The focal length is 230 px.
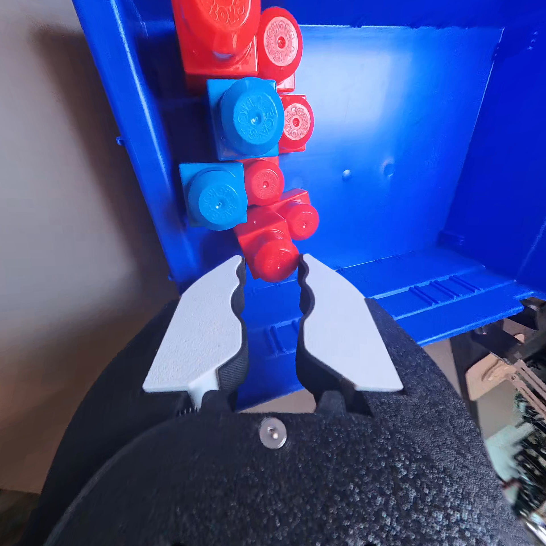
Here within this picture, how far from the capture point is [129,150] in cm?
10.7

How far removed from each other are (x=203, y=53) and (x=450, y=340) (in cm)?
58.7

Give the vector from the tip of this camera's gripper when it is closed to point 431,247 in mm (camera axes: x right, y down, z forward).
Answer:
(185, -22, 122)

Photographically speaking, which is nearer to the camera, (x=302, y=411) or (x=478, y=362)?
(x=302, y=411)

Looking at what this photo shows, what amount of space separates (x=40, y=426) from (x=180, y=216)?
0.271 metres

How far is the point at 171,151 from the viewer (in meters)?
0.141

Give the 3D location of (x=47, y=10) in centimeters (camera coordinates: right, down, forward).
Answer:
(-11.1, -12.9, 11.2)

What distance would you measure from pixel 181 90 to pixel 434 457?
0.645 ft

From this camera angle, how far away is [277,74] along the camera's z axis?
0.390ft

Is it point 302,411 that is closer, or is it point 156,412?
point 156,412

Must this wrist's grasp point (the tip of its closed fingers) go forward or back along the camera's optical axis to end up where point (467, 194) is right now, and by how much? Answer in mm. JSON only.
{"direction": "forward", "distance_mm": 85}

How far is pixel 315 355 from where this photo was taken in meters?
0.071

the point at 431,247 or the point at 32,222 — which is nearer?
the point at 32,222

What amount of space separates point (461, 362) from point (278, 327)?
58.2 centimetres

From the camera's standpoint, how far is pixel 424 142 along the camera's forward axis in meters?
0.202

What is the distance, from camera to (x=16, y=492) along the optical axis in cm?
27.2

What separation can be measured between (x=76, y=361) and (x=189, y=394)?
0.213 m

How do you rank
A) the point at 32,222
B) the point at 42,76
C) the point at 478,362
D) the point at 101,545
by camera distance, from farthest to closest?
the point at 478,362 → the point at 32,222 → the point at 42,76 → the point at 101,545

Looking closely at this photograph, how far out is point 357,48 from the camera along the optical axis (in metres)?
0.155

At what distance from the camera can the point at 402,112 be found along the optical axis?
0.606 ft

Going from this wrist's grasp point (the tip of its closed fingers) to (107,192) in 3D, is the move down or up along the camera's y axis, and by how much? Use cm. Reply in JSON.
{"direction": "up", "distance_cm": 4.6}

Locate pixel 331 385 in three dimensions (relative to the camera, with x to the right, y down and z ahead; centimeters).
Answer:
(1.7, 3.3, 6.7)

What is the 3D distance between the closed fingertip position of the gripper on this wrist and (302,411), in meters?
0.372

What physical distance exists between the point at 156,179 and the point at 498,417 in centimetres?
133.5

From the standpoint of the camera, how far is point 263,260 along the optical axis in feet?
0.405

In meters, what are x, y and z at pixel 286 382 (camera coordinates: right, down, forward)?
(0.009, 0.070, 0.147)

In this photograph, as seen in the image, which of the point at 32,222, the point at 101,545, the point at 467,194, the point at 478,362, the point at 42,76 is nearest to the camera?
the point at 101,545
